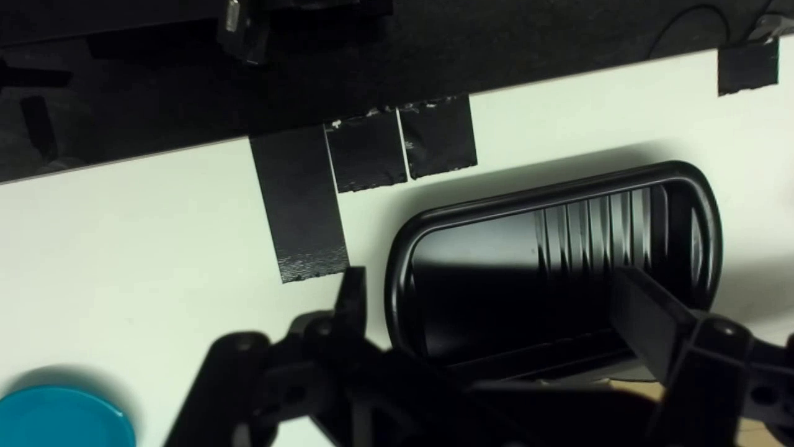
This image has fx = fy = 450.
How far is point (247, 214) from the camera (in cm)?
32.0
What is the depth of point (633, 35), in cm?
107.1
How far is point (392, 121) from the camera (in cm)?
31.7
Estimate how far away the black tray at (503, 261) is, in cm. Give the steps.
True size ≈ 25.2 cm
Edges: (386, 316), (721, 248)
Size in pixels = √((721 - 386)² + (316 - 248)²) = 342 px
Distance = focal length · true size / size in pixels = 450 · 25.2 / 342 = 33.2 cm
